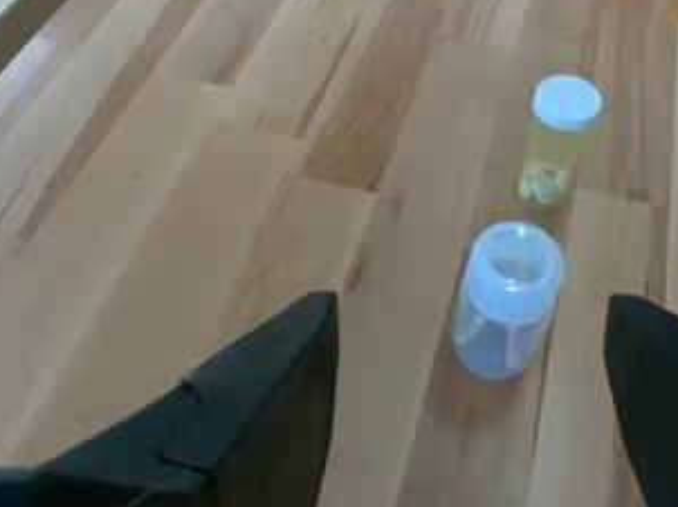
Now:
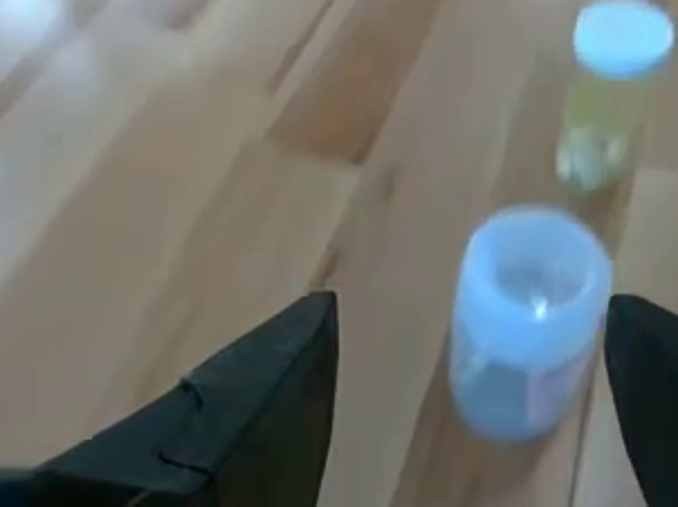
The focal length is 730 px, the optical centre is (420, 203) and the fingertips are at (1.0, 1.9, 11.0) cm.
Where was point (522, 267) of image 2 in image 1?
[506, 258]
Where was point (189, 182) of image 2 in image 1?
[246, 207]
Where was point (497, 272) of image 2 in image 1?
[490, 262]
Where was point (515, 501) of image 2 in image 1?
[501, 422]
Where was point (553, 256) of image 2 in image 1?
[527, 251]
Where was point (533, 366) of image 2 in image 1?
[511, 326]
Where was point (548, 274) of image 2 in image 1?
[523, 263]
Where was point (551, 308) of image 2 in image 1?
[525, 286]
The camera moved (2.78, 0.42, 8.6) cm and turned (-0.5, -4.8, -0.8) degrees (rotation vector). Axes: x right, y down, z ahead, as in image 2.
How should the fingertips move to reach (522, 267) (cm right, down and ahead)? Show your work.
In image 1: (506, 258)
Lens distortion: small
Corrected for the turn = (506, 258) rotated by (0.5, 4.8, 0.8) degrees = (568, 254)
Shift in x = 568 − 522 = 46 px
Pixels from centre = 568 − 420 = 148 px
Depth = (focal length × move right − pixels from centre × move ahead) ÷ shift = (730 × 2.78 − 148 × 8.6) ÷ 46 = (2029.4 − 1272.8) ÷ 46 = 756.6 ÷ 46 = 16.4 cm
Right of the camera = (x − centre x) × depth ÷ focal length = (522 − 420) × 16.4 ÷ 730 = 2.3 cm
Down from the camera = (y − centre y) × depth ÷ focal length = (267 − 203) × 16.4 ÷ 730 = 1.4 cm
From the fingertips = (right, down, depth) − fingertips = (2.3, 1.4, 16.4) − (1.0, 1.9, 11.0) = (1.3, -0.5, 5.4) cm
Would the fingertips close on that exact spot? no
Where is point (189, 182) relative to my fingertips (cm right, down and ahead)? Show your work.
In image 1: (246, 207)
Lens distortion: small
Corrected for the turn = (246, 207) rotated by (0.5, 4.8, 0.8) degrees = (310, 199)
Shift in x = 310 − 189 = 121 px
Pixels from centre = 310 − 420 = -110 px
Depth = (focal length × move right − pixels from centre × move ahead) ÷ shift = (730 × 2.78 − (-110) × 8.6) ÷ 121 = (2029.4 − (-946)) ÷ 121 = 2975.4 ÷ 121 = 24.6 cm
Right of the camera = (x − centre x) × depth ÷ focal length = (189 − 420) × 24.6 ÷ 730 = -7.8 cm
Down from the camera = (y − centre y) × depth ÷ focal length = (182 − 203) × 24.6 ÷ 730 = -0.7 cm
From the fingertips = (right, down, depth) − fingertips = (-7.8, -0.7, 24.6) − (1.0, 1.9, 11.0) = (-8.8, -2.6, 13.6) cm
Would the fingertips close on that exact spot? no
